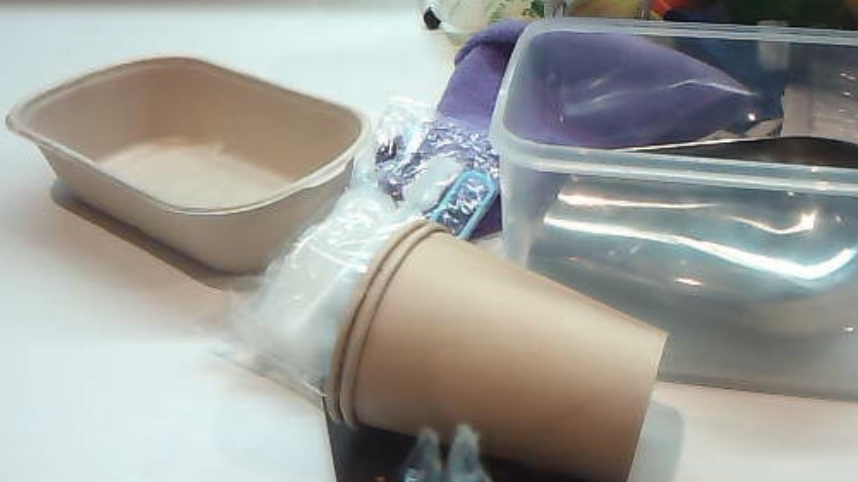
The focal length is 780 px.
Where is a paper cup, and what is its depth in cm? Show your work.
Pixel: (453, 335)
Edge pixels: (349, 313), (649, 395)
Size in pixels = √((649 − 349)² + (395 − 313)²) = 311 px
True size ≈ 9.8 cm
Depth = focal length × true size / size in pixels = 780 × 9.8 / 311 = 24.6 cm
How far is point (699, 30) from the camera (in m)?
0.39
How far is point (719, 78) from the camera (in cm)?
40.3
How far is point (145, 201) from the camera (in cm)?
35.0
